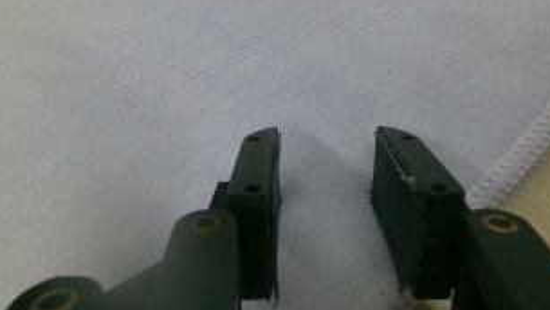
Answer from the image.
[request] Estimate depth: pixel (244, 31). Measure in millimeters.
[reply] Close to 175 mm.
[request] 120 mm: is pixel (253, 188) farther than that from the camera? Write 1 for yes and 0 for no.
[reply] 0
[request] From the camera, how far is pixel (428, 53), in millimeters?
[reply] That's 151 mm.
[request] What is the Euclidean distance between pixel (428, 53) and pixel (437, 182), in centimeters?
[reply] Around 9.0 cm, point to point.
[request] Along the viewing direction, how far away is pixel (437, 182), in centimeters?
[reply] About 7.9 cm from the camera.
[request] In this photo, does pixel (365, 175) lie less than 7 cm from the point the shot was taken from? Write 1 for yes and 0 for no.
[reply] 0
